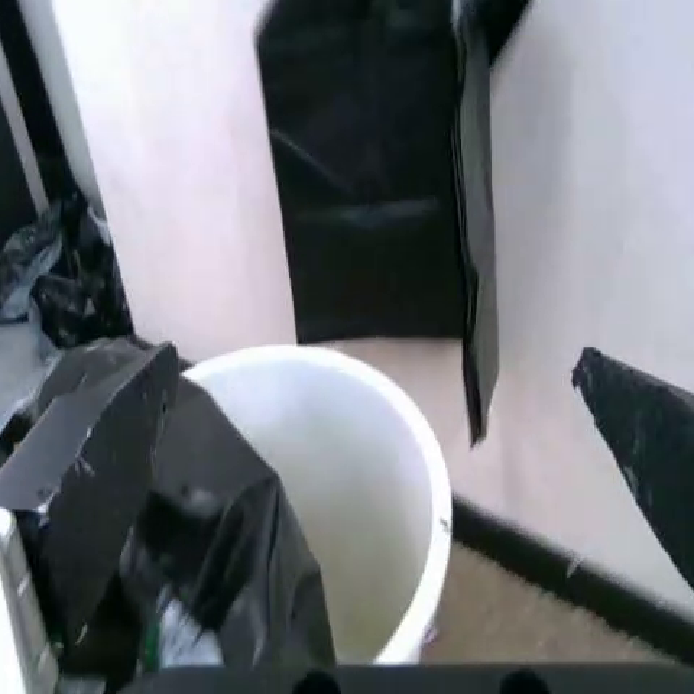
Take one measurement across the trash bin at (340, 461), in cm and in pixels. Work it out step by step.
True size ≈ 22.6 cm
Opposite edges: (278, 346), (428, 625)
Size in the image = √((428 - 278)² + (625 - 346)²) = 317 px
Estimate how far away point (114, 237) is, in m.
0.830
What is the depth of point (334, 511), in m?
0.427
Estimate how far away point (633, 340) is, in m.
0.393
